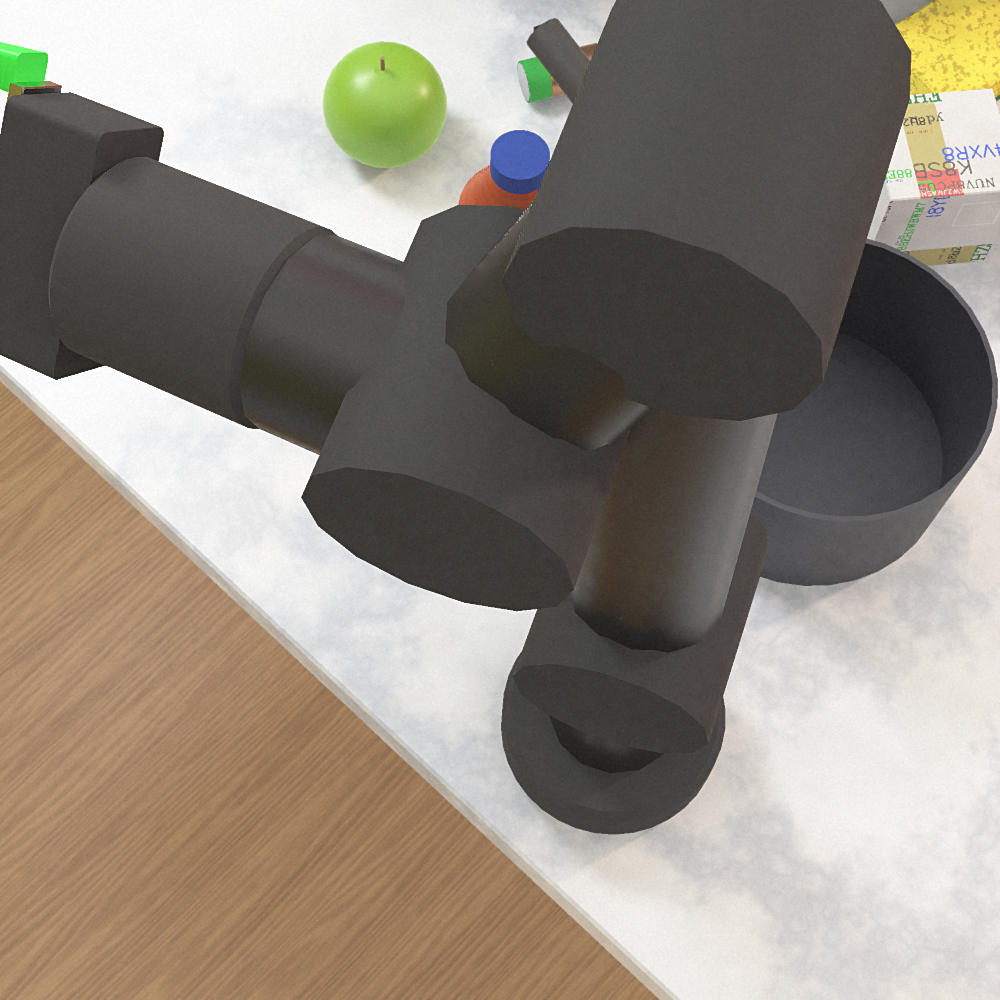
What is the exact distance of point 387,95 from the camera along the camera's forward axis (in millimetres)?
1009

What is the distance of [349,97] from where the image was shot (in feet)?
3.325

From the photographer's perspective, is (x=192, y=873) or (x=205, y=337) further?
(x=192, y=873)

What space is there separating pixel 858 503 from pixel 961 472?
9.9 cm

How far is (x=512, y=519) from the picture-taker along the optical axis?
0.494 meters

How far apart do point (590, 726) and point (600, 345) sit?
13.10 inches

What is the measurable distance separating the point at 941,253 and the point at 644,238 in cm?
66.0

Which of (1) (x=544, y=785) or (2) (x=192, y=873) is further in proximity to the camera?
(2) (x=192, y=873)

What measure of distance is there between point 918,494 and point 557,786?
27.3 cm

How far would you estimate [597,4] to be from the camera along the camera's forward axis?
1122mm

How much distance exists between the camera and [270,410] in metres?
0.546

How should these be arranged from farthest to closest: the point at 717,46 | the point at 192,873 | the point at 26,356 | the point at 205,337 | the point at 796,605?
the point at 192,873, the point at 796,605, the point at 26,356, the point at 205,337, the point at 717,46

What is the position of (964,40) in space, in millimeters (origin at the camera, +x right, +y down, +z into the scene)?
(286, -283, 1080)

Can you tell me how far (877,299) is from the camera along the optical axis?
0.981 metres

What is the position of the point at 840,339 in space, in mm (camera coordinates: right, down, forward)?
(198, -94, 1022)

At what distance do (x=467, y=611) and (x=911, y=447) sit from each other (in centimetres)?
27.0

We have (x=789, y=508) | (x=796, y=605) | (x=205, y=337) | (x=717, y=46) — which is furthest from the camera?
(x=796, y=605)

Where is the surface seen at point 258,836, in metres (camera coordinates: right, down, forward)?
(-0.231, 0.322, 1.680)

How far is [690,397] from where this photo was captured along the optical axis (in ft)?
1.586

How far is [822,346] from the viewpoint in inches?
17.29

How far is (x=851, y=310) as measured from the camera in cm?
100.0

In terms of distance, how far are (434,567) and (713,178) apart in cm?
17.4
